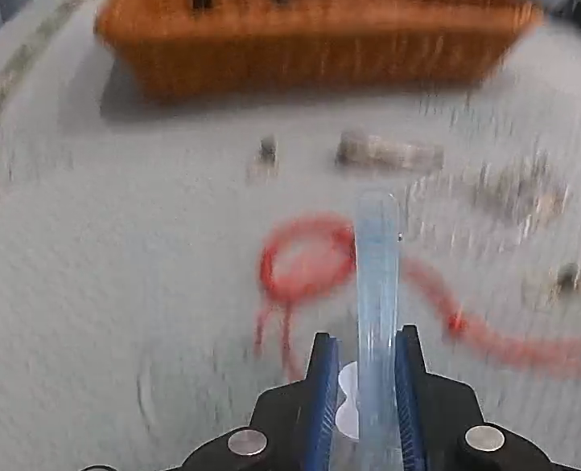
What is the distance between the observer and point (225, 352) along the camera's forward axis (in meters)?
0.17

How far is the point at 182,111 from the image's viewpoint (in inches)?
11.69

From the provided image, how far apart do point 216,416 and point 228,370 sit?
18mm

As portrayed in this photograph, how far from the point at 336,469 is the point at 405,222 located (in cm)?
11.7

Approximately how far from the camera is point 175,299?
7.57 inches

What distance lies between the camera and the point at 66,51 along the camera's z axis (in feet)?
1.31

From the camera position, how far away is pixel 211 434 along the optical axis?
15.2 centimetres

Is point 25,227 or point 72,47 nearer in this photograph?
point 25,227

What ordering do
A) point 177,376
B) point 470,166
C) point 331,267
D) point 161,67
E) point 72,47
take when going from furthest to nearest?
point 72,47 → point 161,67 → point 470,166 → point 331,267 → point 177,376

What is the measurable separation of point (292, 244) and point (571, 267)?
0.415 feet

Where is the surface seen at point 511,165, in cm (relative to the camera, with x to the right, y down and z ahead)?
(12.1, -3.9, 25.2)

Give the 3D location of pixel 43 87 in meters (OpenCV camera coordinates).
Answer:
(-0.200, -0.114, 0.347)

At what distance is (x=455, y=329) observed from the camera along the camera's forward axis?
0.581 feet

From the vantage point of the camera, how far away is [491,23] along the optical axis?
263 mm

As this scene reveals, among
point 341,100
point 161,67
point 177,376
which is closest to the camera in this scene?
point 177,376

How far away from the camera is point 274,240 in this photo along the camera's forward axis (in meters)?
0.21

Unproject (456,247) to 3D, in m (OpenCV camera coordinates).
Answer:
(0.072, 0.005, 0.208)

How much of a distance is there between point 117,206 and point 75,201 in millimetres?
27

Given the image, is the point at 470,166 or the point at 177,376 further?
the point at 470,166

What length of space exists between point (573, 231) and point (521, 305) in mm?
61

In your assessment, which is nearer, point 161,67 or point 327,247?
point 327,247

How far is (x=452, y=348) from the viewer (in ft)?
0.57

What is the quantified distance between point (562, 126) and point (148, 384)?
28.8 cm
